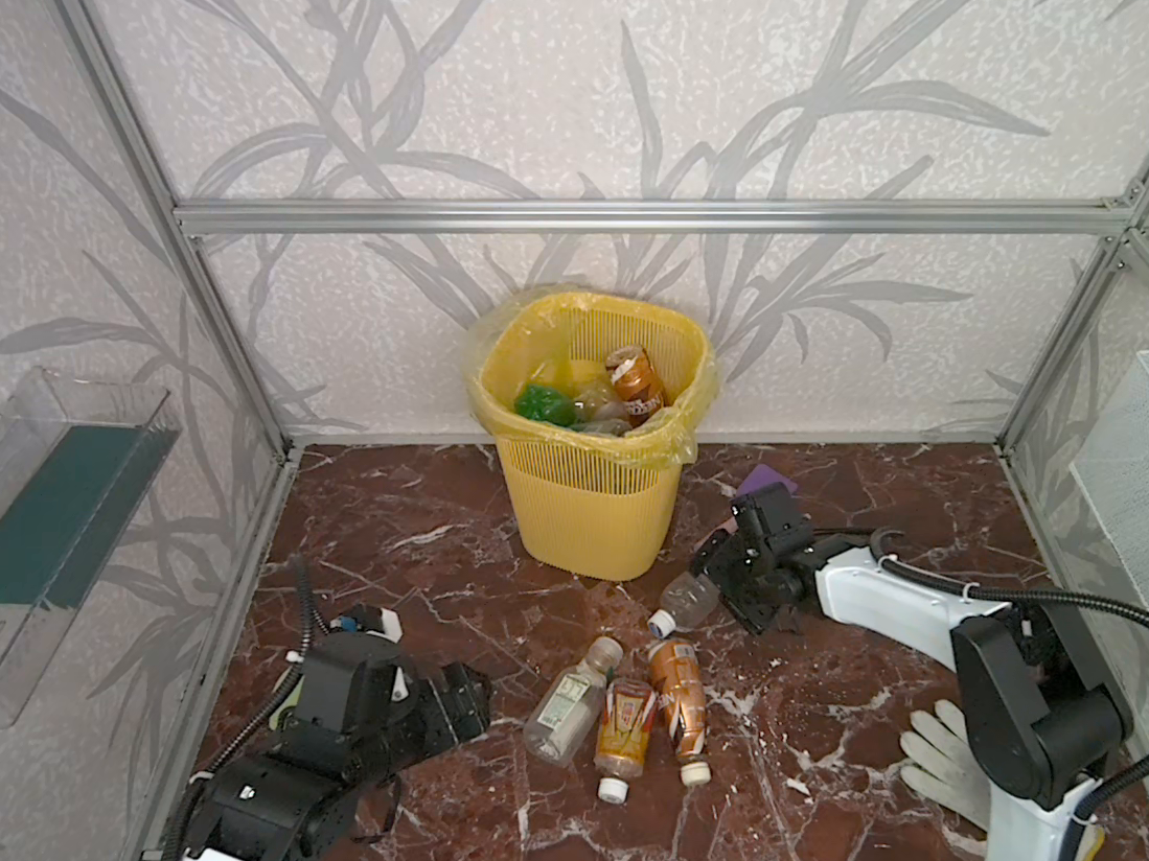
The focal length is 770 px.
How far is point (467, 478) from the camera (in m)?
1.206
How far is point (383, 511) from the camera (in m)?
1.155
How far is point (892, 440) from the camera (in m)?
1.255
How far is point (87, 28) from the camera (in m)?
0.792
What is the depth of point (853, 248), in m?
1.039
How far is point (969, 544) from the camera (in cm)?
111.9
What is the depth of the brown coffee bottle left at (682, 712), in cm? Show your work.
Real span ≈ 16.9 cm
Opposite edges: (671, 638), (693, 786)
Span in the image = √((693 − 671)² + (786 − 638)²) = 150 px
Distance = focal length × real span ÷ span in the image = 770 × 16.9 ÷ 150 = 86.8 cm
